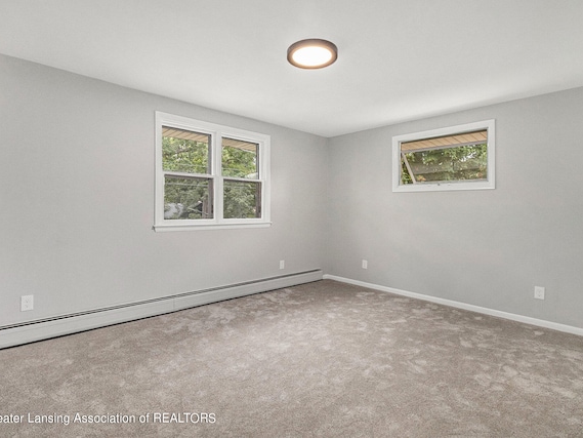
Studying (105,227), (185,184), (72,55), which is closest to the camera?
(72,55)

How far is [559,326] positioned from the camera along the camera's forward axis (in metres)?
3.36

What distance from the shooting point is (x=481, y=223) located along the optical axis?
154 inches

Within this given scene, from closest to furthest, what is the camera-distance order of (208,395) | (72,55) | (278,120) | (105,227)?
(208,395) < (72,55) < (105,227) < (278,120)

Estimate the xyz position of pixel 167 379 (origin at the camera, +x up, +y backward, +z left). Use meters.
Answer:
(-1.11, -2.17, 0.87)

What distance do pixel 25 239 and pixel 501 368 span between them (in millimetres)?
4020

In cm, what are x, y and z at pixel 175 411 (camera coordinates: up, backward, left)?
(-113, -183, 68)

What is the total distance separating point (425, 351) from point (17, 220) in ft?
12.0

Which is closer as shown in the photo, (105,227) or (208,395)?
(208,395)

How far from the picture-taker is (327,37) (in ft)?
7.73

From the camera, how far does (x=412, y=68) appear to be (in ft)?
9.45

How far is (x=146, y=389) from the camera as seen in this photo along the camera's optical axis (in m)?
2.04

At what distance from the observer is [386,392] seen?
82.5 inches

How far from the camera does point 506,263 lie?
12.2ft

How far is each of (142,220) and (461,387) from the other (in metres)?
3.21

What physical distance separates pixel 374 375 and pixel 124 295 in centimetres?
255

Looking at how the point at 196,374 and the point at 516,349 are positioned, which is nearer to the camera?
the point at 196,374

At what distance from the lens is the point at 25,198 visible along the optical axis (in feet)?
8.67

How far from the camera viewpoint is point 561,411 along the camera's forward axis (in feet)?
6.42

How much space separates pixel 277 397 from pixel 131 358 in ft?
4.11

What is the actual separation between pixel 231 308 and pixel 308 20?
304 centimetres

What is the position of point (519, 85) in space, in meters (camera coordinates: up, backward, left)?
(1.32, -3.24, -2.26)

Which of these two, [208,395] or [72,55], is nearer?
[208,395]
